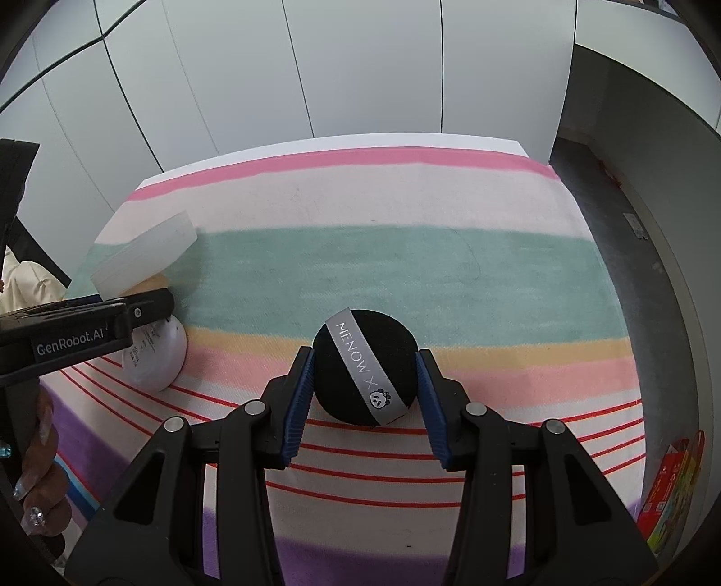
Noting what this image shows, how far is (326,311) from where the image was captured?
0.503ft

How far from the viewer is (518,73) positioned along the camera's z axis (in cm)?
57.3

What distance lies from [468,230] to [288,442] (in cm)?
16.5

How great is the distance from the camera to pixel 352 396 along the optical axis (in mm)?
105

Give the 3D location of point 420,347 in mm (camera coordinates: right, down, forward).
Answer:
(29, 31, 135)

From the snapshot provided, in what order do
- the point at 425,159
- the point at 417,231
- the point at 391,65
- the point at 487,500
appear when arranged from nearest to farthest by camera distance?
the point at 487,500, the point at 417,231, the point at 425,159, the point at 391,65

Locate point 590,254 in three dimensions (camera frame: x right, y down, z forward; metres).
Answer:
(0.169, -0.023, 0.154)

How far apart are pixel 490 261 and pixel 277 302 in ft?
0.44

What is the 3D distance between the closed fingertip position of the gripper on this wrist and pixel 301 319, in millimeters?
46

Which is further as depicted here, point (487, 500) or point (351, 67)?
point (351, 67)

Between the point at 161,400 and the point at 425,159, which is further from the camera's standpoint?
the point at 425,159

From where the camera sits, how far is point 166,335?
0.14 meters

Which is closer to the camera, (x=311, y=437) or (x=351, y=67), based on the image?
(x=311, y=437)

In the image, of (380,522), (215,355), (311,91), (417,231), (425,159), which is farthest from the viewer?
(311,91)

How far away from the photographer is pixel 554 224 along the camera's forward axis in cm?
17.3

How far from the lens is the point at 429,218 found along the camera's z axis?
18.6 centimetres

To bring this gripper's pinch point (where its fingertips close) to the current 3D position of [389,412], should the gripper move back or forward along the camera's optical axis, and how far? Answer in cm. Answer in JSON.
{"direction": "back", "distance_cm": 2.8}

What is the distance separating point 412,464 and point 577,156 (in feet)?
5.31

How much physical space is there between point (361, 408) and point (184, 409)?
0.11 m

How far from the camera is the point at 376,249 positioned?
17.5cm

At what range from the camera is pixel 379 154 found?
9.50 inches

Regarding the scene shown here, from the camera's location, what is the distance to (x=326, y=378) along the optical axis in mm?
112

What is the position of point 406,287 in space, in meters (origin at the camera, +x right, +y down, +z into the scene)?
(0.025, 0.001, 0.156)

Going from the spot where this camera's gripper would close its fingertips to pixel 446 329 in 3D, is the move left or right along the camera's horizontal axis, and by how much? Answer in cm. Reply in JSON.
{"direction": "right", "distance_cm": 4.3}

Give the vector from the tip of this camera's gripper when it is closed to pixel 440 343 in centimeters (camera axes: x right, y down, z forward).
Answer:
(3.8, -0.7, 0.6)

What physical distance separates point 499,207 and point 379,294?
0.12 metres

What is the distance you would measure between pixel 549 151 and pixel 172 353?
1166mm
